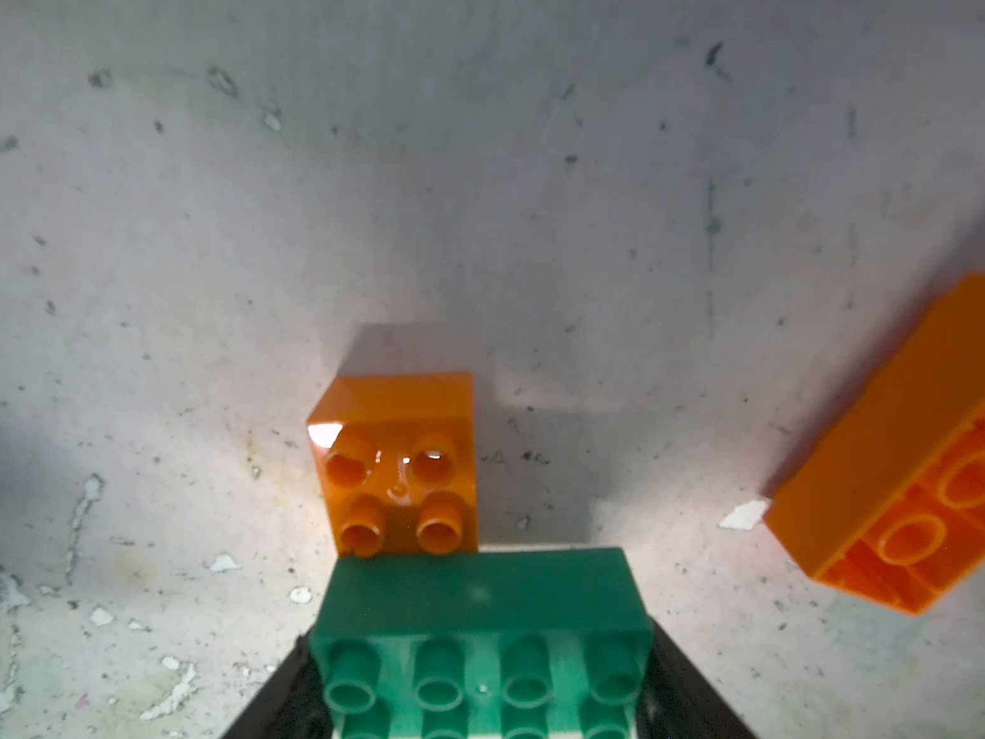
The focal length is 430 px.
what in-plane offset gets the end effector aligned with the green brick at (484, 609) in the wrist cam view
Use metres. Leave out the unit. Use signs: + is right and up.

(+0.002, +0.020)

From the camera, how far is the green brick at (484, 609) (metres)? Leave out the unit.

0.077

